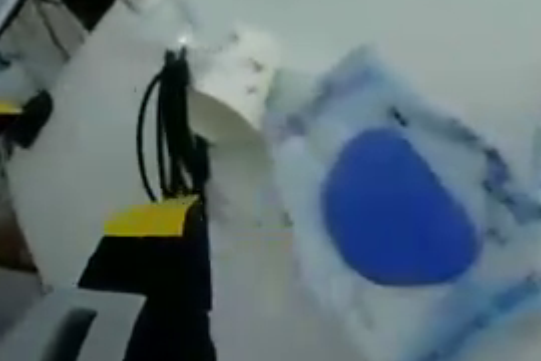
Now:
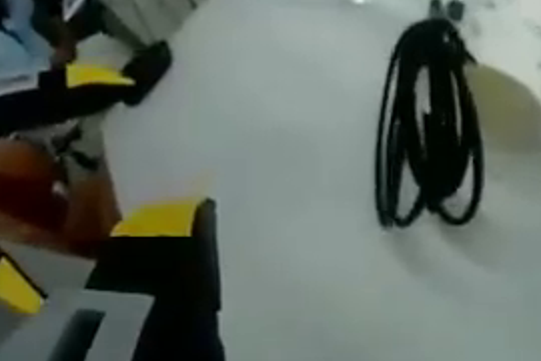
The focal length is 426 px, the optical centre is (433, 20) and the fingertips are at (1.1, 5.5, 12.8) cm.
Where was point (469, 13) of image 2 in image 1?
[200, 56]
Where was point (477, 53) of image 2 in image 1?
[202, 82]
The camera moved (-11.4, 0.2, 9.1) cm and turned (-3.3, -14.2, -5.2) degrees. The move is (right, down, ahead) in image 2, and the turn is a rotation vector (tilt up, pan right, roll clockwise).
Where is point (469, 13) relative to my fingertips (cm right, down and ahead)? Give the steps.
Same point in image 1: (200, 56)
Lens distortion: too large to triangulate
Estimated depth ≈ 22.8 cm
Right of the camera = (x - centre x) * depth / focal length = (469 - 433) * 22.8 / 426 = 1.9 cm
Down from the camera = (y - centre y) * depth / focal length = (13 - 20) * 22.8 / 426 = -0.4 cm
From the fingertips = (right, down, depth) - fingertips = (1.9, -0.4, 22.8) - (1.1, 5.5, 12.8) = (0.8, -5.9, 10.0) cm
Between the fingers? no
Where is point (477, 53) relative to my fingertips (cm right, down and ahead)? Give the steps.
Same point in image 1: (202, 82)
Lens distortion: too large to triangulate
Estimated depth ≈ 20.0 cm
Right of the camera = (x - centre x) * depth / focal length = (477 - 433) * 20.0 / 426 = 2.1 cm
Down from the camera = (y - centre y) * depth / focal length = (53 - 20) * 20.0 / 426 = 1.5 cm
From the fingertips = (right, down, depth) - fingertips = (2.1, 1.5, 20.0) - (1.1, 5.5, 12.8) = (1.0, -4.0, 7.2) cm
Between the fingers? no
